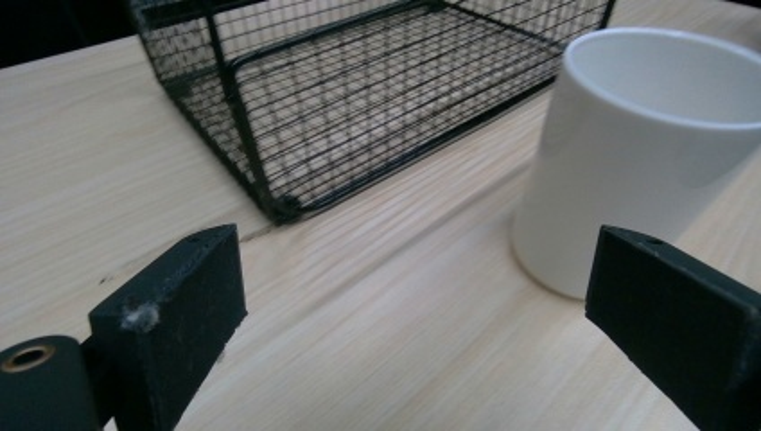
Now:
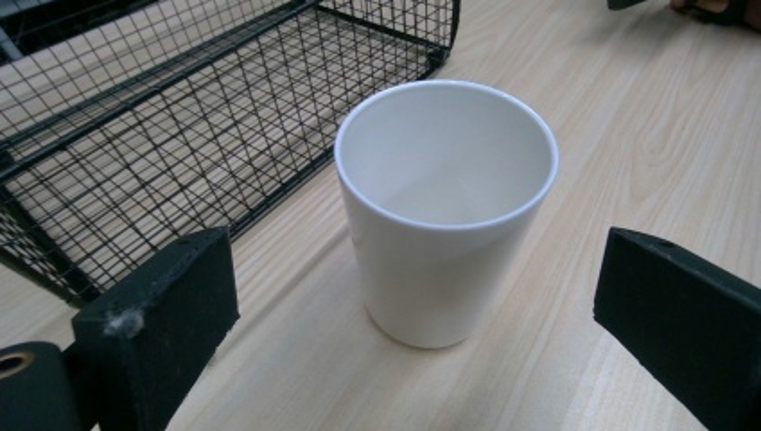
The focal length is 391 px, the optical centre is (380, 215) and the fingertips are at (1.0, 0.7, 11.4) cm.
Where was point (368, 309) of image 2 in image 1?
[517, 252]
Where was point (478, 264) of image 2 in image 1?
[687, 188]
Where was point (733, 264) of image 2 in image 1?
out of view
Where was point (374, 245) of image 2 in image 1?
[573, 149]
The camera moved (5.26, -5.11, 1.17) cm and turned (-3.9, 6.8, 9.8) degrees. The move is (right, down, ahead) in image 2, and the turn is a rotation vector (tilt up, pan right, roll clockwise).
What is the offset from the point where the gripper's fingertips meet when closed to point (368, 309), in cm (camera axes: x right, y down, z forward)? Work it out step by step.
Match in image 1: (517, 252)
Lens distortion: small
Corrected for the turn = (517, 252) rotated by (3.9, -6.8, -9.8) degrees = (469, 205)
Shift in y = 205 - 309 = -104 px
Pixels from centre = 205 - 215 = -10 px
Depth = (focal length · move down - pixels from centre · move ahead) / shift = (391 · (-5.11) - (-10) · 1.17) / (-104) = (-1998.01 - (-11.7)) / (-104) = -1986.31 / (-104) = 19.1 cm
Right of the camera = (x - centre x) · depth / focal length = (368 - 380) · 19.1 / 391 = -0.6 cm
Down from the camera = (y - centre y) · depth / focal length = (309 - 215) · 19.1 / 391 = 4.6 cm
From the fingertips = (right, down, depth) - fingertips = (-0.6, 4.6, 19.1) - (1.0, 0.7, 11.4) = (-1.6, 3.9, 7.7) cm
Is that point where the fingertips would close? no
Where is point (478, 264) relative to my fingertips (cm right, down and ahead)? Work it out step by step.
Match in image 1: (687, 188)
Lens distortion: small
Corrected for the turn = (687, 188) rotated by (3.9, -6.8, -9.8) degrees = (611, 120)
Shift in y = 120 - 264 = -144 px
Pixels from centre = 120 - 215 = -95 px
Depth = (focal length · move down - pixels from centre · move ahead) / shift = (391 · (-5.11) - (-95) · 1.17) / (-144) = (-1998.01 - (-111.15)) / (-144) = -1886.86 / (-144) = 13.1 cm
Right of the camera = (x - centre x) · depth / focal length = (478 - 380) · 13.1 / 391 = 3.3 cm
Down from the camera = (y - centre y) · depth / focal length = (264 - 215) · 13.1 / 391 = 1.6 cm
From the fingertips = (right, down, depth) - fingertips = (3.3, 1.6, 13.1) - (1.0, 0.7, 11.4) = (2.3, 0.9, 1.7) cm
Is that point where the fingertips would close? maybe
